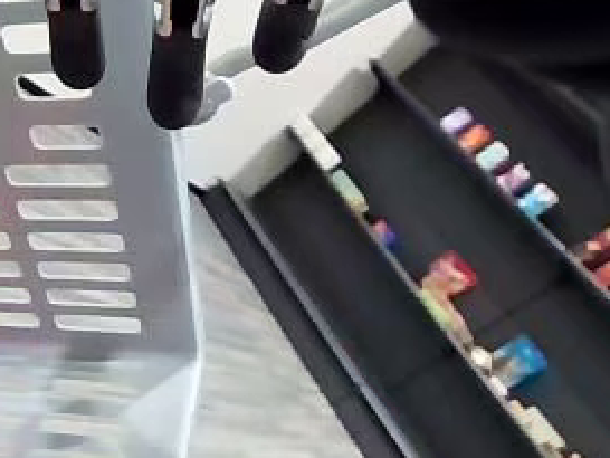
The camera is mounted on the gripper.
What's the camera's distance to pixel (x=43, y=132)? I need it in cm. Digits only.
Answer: 21.1
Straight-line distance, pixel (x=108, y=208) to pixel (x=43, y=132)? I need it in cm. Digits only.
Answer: 3.8
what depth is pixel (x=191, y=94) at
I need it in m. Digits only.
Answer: 0.156
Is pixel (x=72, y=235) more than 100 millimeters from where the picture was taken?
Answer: yes
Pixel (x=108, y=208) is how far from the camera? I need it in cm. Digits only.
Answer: 23.7
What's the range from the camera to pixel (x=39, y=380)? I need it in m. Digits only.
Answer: 0.284
